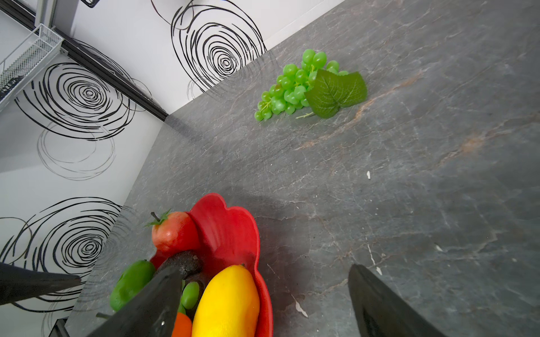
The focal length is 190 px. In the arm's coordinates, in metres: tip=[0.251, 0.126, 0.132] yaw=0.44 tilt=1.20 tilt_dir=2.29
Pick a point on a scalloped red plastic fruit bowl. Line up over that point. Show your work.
Scalloped red plastic fruit bowl: pixel (227, 229)
Going straight down, the gripper lands at: (341, 293)
Error right in the picture ≈ -0.137 m
Error up in the picture ≈ 0.080 m
Picture right, in the arm's axes = (cos(yaw), sin(yaw)) = (cos(0.44), sin(0.44)) = (0.905, 0.426)
Picture up, in the arm's axes = (-sin(yaw), cos(yaw)) = (-0.426, 0.905)
Move = error right · picture right + error up · picture up = -0.137 · (0.905, 0.426) + 0.080 · (-0.426, 0.905) = (-0.158, 0.014) m
New position = tip + move = (0.251, 0.126) + (-0.158, 0.014) = (0.093, 0.140) m
Length of the move = √((-0.158)² + 0.014²) = 0.159 m
Lined up before the move (within 0.02 m)? 0.159 ≥ 0.02, so no
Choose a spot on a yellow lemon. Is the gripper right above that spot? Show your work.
Yellow lemon: pixel (229, 304)
Going straight down, the gripper lands at: (341, 293)
Error right in the picture ≈ -0.089 m
Error up in the picture ≈ -0.007 m
Picture right, in the arm's axes = (cos(yaw), sin(yaw)) = (cos(0.44), sin(0.44)) = (0.905, 0.426)
Picture up, in the arm's axes = (-sin(yaw), cos(yaw)) = (-0.426, 0.905)
Move = error right · picture right + error up · picture up = -0.089 · (0.905, 0.426) + (-0.007) · (-0.426, 0.905) = (-0.078, -0.044) m
New position = tip + move = (0.251, 0.126) + (-0.078, -0.044) = (0.173, 0.082) m
Length of the move = √((-0.078)² + (-0.044)²) = 0.090 m
Lined up (within 0.02 m)? 0.090 ≥ 0.02, so no
